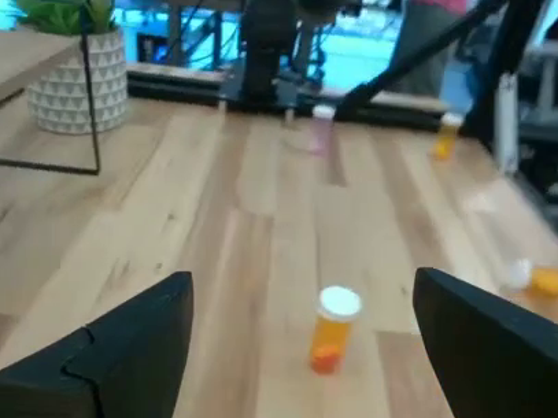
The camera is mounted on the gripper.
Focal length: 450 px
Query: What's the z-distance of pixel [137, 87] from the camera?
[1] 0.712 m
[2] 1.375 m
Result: 1
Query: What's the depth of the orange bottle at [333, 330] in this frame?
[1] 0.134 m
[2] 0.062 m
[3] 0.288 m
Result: 3
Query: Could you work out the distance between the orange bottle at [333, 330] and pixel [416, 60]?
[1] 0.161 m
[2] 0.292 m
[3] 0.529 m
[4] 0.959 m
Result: 3
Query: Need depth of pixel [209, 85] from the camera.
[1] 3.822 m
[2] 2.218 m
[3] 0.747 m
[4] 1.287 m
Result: 3
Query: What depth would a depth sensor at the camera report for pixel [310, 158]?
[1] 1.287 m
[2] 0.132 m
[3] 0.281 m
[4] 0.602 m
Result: 4
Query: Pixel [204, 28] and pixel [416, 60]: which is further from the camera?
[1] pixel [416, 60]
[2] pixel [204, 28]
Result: 2
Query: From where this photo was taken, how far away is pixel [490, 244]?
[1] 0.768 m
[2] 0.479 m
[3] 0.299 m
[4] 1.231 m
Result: 2
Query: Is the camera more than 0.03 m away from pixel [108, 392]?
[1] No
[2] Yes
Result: 2
